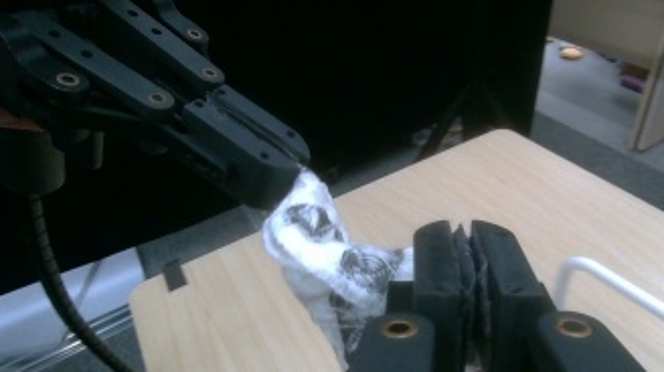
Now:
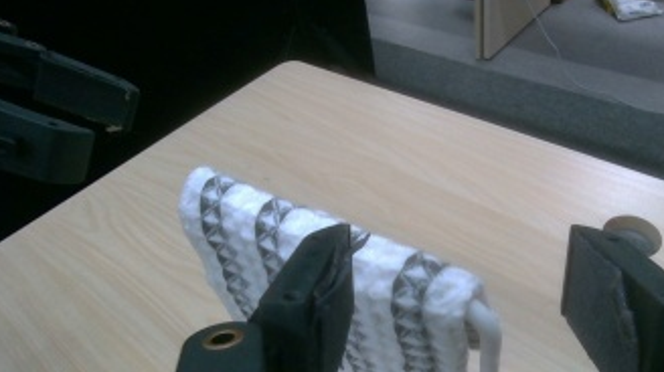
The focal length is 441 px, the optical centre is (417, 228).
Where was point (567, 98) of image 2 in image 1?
out of view
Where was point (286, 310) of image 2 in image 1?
on the gripper
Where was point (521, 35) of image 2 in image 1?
out of view
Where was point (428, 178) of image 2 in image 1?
[642, 273]
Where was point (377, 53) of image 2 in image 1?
[535, 123]
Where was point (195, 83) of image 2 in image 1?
[374, 118]
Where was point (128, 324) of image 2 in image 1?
hidden
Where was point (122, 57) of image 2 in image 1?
[330, 86]
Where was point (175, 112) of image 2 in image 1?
[351, 138]
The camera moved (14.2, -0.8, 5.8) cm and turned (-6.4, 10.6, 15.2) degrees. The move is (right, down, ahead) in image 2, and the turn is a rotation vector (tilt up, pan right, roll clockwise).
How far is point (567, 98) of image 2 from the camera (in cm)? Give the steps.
In image 1: out of view, so can't triangulate
Depth by eye ≈ 157.7 cm
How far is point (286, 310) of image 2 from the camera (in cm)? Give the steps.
In image 1: it moves with the camera, so can't triangulate
Depth by eye ≈ 6.8 cm
